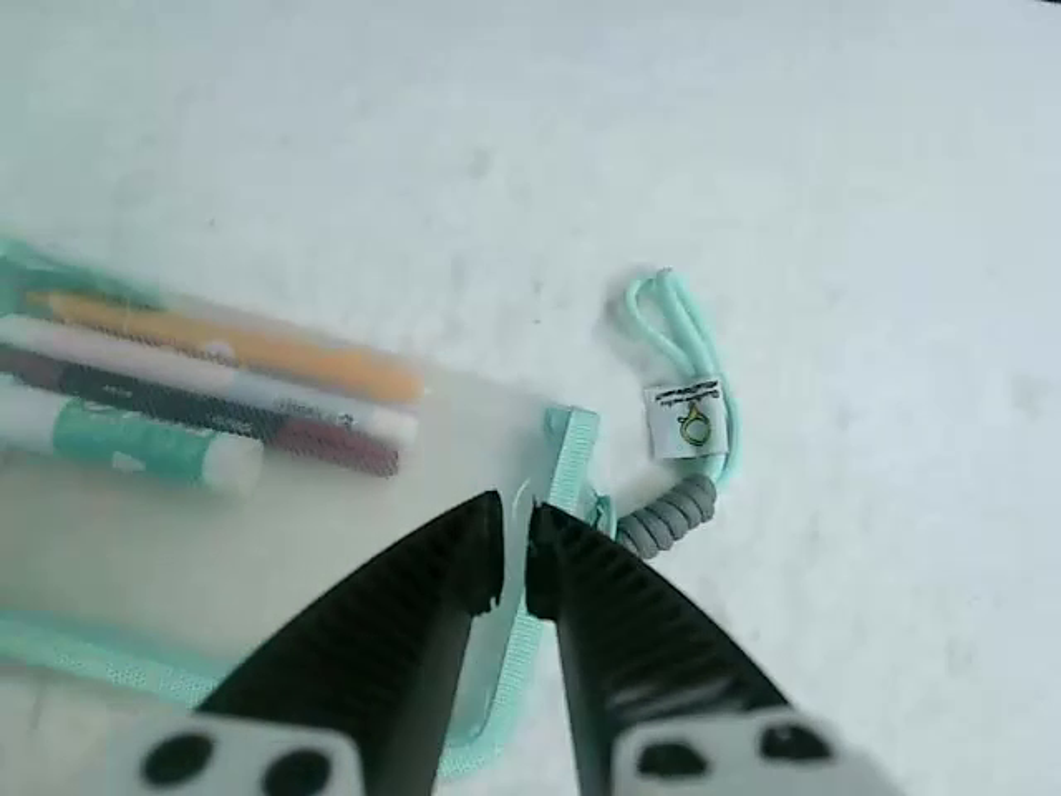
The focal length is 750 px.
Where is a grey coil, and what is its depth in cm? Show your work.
Location: (650, 531)
Opposite edges: (658, 499), (681, 536)
Span in pixels = sqrt((681 - 658)^2 + (536 - 499)^2) = 44 px
Real span ≈ 1.4 cm
Distance = focal length * real span / span in pixels = 750 * 1.4 / 44 = 23.9 cm
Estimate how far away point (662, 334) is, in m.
0.288
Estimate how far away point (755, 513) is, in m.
0.272
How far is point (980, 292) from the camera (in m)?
0.309
